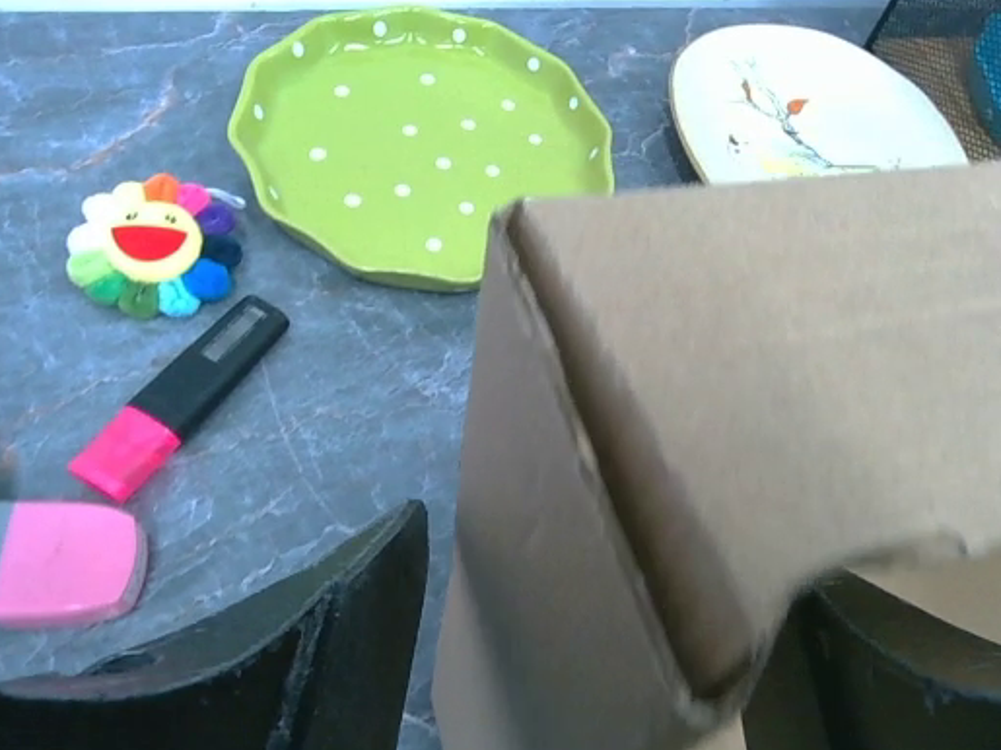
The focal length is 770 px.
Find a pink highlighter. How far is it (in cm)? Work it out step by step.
Pixel: (177, 401)
Edge pixels: (92, 487), (272, 307)
Apparent size = sqrt((272 - 92)^2 + (487 - 307)^2) = 255 px
True size ≈ 10.3 cm
Distance = focal length * true size / apparent size = 770 * 10.3 / 255 = 31.1 cm
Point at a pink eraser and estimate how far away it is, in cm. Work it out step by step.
Pixel: (49, 566)
Edge pixels: (50, 502), (50, 626)
Apparent size = 626 - 502 = 124 px
True size ≈ 4.4 cm
Distance = focal length * true size / apparent size = 770 * 4.4 / 124 = 27.3 cm
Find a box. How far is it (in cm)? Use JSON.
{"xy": [749, 393], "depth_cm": 8.3}
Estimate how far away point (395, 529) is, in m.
0.127
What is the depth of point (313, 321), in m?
0.354
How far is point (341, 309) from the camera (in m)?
0.360
